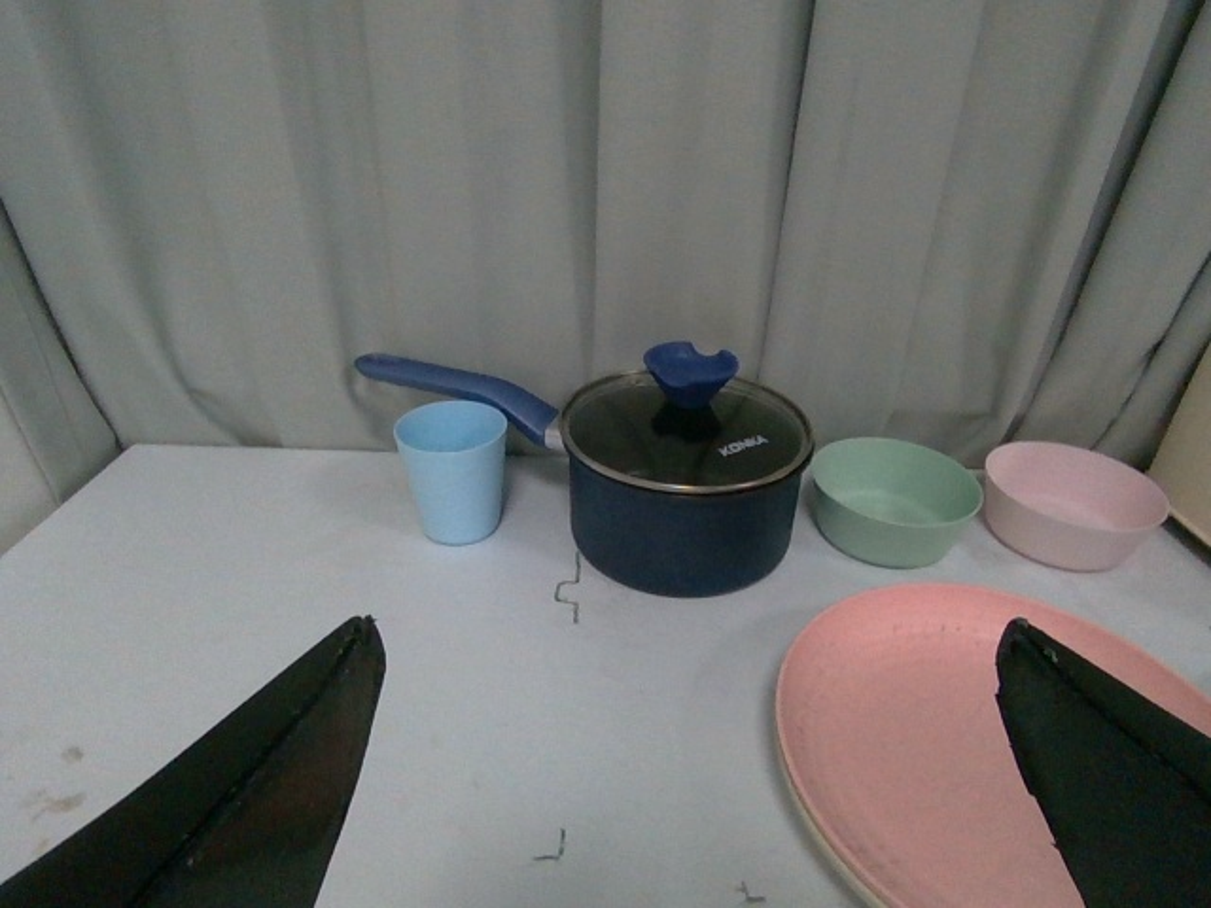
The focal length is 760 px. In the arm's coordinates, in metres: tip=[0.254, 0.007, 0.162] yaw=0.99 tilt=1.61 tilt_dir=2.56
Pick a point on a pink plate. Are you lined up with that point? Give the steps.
Pink plate: pixel (897, 761)
Going straight down, the gripper lands: below the picture
Error right in the picture ≈ 0.149 m
Error up in the picture ≈ 0.185 m
Picture right, in the arm's axes = (cos(yaw), sin(yaw)) = (cos(0.99), sin(0.99)) = (0.549, 0.836)
Picture up, in the arm's axes = (-sin(yaw), cos(yaw)) = (-0.836, 0.549)
Move = error right × picture right + error up × picture up = 0.149 × (0.549, 0.836) + 0.185 × (-0.836, 0.549) = (-0.073, 0.226) m
New position = tip + move = (0.254, 0.007) + (-0.073, 0.226) = (0.181, 0.233) m
Length of the move = √((-0.073)² + 0.226²) = 0.237 m
Lined up (within 0.02 m)? 0.237 ≥ 0.02, so no
